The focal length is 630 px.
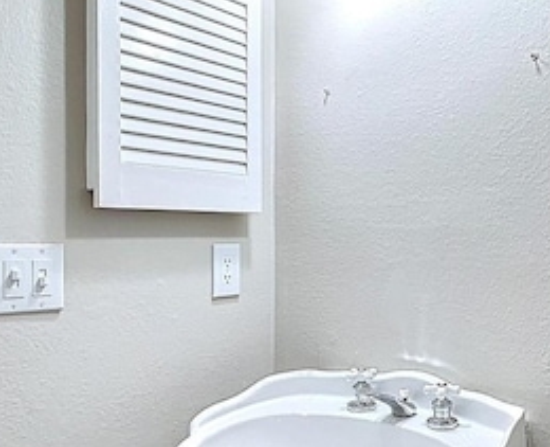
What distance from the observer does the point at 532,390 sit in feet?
3.65

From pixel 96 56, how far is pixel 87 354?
1.82 feet

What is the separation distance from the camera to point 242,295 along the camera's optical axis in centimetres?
151

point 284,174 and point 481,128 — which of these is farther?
point 284,174

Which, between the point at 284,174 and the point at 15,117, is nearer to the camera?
the point at 15,117

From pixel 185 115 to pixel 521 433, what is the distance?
90cm

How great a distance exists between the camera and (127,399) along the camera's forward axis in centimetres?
131

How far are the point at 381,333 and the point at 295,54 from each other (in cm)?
70

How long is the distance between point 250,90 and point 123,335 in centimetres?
61

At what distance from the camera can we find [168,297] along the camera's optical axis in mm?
1372

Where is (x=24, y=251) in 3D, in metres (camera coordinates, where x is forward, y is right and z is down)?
(1.15, -0.42, 0.05)

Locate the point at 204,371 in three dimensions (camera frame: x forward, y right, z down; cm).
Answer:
(144, -15, 34)

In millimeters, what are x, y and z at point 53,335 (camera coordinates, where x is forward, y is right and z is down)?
(1193, -391, 206)

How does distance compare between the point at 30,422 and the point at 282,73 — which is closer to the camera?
the point at 30,422

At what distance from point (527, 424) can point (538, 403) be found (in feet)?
0.15

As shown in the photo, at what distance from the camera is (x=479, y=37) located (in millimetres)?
1201

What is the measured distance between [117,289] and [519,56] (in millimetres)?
901

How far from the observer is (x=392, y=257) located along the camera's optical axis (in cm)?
133

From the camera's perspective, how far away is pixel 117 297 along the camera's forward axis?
1.29 meters

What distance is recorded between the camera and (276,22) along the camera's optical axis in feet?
5.20

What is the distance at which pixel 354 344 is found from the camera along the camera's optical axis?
1403mm
